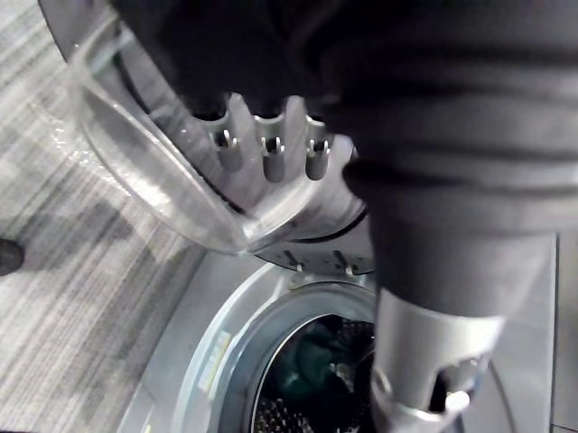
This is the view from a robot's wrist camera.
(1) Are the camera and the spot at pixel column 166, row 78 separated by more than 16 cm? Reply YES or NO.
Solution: NO
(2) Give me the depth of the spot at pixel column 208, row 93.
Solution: 8.9 cm or so.
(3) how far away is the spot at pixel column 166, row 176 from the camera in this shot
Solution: Roughly 22.7 cm from the viewpoint.
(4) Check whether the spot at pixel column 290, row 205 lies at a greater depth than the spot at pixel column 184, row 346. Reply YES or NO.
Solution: NO
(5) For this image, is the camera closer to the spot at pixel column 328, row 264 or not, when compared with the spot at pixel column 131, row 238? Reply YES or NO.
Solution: YES
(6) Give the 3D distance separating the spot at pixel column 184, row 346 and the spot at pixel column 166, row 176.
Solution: It's about 42.6 cm.
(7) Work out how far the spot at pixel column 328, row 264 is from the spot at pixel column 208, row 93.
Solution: About 30.9 cm.
